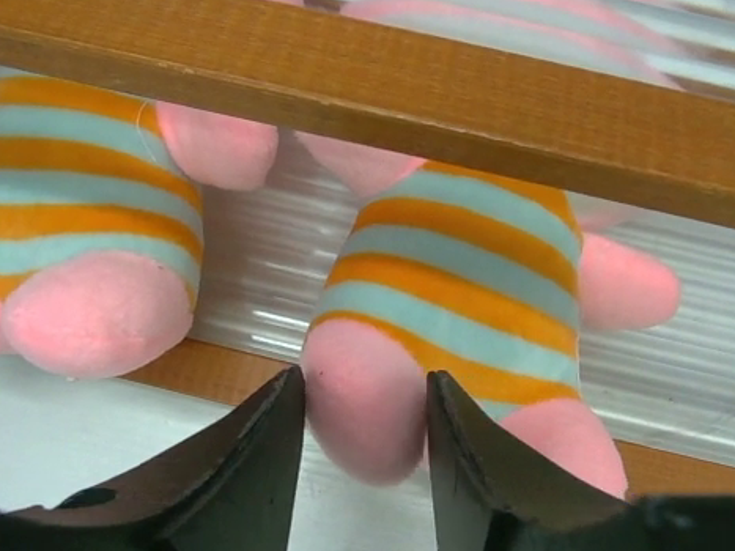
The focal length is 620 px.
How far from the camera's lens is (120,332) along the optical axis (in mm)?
153

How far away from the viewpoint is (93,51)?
10.3cm

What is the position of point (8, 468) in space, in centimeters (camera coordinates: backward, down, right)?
(-23.5, 7.4, -13.7)

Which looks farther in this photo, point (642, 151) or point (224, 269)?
point (224, 269)

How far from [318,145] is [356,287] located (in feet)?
0.152

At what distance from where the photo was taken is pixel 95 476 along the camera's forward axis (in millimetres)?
234

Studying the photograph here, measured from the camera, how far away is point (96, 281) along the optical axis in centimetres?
15.5

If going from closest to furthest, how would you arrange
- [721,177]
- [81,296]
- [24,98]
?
[721,177] < [81,296] < [24,98]

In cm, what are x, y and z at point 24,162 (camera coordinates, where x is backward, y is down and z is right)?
(-17.3, -3.1, -9.4)

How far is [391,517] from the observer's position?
0.229 metres

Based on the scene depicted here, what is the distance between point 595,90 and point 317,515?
0.184 metres

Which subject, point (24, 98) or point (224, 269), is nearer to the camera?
point (24, 98)

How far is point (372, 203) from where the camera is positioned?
0.584 feet

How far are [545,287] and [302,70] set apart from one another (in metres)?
0.095

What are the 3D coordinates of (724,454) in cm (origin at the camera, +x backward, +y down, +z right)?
(-23.1, 7.0, 13.9)

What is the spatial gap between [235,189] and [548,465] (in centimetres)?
13.4

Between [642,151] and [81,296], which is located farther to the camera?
[81,296]

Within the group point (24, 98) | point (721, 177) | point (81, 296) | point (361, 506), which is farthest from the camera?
point (361, 506)

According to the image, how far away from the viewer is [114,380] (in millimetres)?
245

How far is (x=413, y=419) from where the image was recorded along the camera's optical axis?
0.139m

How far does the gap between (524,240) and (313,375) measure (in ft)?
0.223

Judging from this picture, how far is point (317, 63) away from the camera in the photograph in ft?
0.334

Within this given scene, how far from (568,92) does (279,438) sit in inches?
3.14
